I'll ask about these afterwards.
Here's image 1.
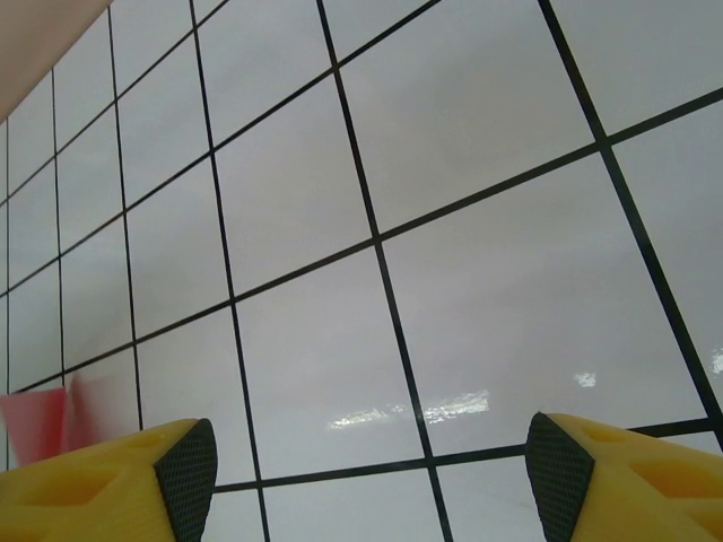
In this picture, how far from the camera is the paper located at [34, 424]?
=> 331 mm.
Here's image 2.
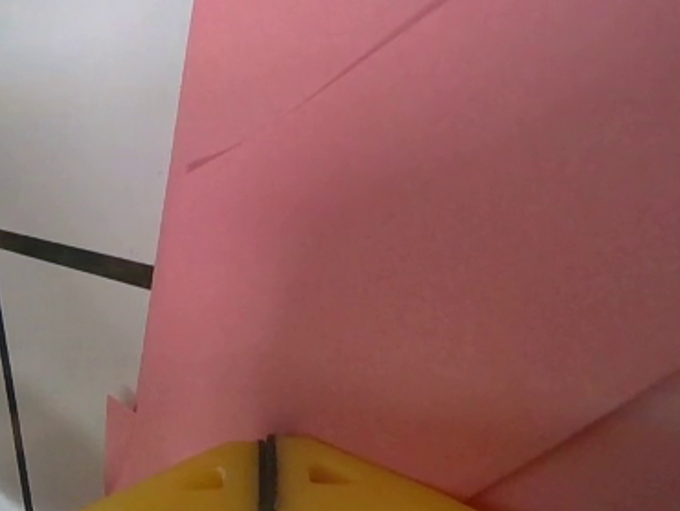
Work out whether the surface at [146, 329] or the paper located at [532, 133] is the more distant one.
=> The surface at [146, 329].
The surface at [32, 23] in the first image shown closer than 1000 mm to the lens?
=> Yes.
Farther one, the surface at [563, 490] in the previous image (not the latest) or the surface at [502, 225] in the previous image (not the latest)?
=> The surface at [502, 225] in the previous image (not the latest).
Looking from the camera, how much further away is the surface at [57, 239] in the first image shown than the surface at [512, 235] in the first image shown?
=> 207 mm.
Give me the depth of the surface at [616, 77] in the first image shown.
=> 164 mm.
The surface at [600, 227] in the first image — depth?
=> 161 mm.
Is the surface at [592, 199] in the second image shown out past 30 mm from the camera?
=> Yes.
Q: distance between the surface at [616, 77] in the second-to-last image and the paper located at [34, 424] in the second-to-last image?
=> 421 mm.
